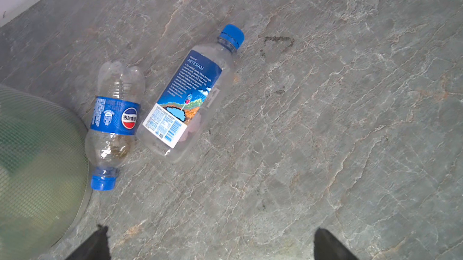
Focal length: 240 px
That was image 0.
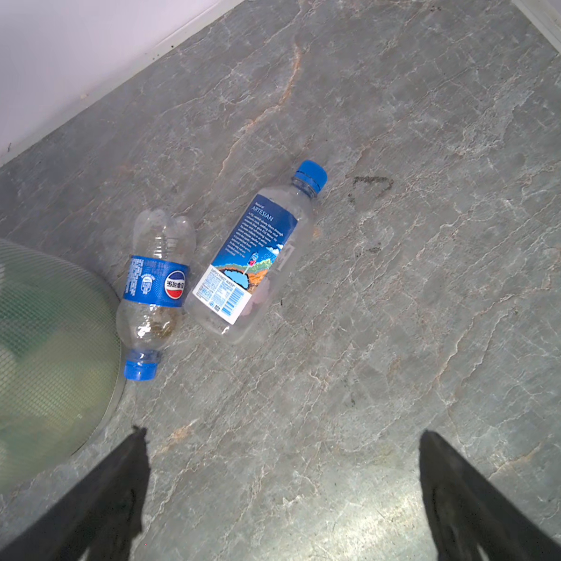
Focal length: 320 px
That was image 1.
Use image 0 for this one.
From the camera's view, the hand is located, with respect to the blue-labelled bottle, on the right.
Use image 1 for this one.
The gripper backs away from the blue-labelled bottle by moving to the right.
